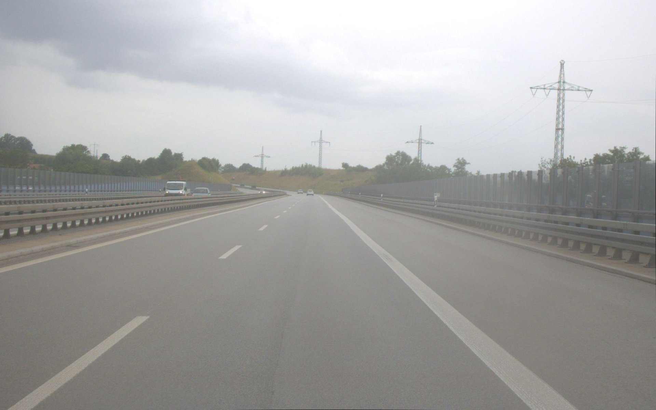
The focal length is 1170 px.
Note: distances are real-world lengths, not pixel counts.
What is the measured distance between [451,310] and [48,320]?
4917mm

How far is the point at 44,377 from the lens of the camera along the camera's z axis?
361 inches

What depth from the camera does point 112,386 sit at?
8.83 metres

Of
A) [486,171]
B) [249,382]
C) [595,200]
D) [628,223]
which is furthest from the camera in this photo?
[486,171]

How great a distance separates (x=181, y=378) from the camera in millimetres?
9272

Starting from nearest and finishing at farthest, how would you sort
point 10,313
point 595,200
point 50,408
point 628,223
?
point 50,408 < point 10,313 < point 628,223 < point 595,200

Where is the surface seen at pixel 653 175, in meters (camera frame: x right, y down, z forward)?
(7.78, -0.60, 27.78)

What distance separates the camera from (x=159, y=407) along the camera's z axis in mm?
8028

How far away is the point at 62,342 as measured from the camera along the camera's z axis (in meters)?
11.2

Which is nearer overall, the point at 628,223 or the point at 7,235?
the point at 628,223

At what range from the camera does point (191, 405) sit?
8.12 metres

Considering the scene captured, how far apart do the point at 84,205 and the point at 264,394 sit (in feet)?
94.9

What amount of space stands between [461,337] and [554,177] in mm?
28628

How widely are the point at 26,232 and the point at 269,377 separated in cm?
2149

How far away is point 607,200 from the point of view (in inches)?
1252

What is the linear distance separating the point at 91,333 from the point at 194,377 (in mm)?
2871

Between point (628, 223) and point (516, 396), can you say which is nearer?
point (516, 396)

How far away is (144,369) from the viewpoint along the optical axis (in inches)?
378

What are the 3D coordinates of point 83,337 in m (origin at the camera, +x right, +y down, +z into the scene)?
(-2.41, 1.34, 11.64)

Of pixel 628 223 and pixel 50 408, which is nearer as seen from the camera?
pixel 50 408

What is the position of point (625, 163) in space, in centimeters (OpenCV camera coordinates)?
(761, -94, 2976)

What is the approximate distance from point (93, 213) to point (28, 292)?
66.7ft

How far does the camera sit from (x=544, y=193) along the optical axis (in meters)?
41.9
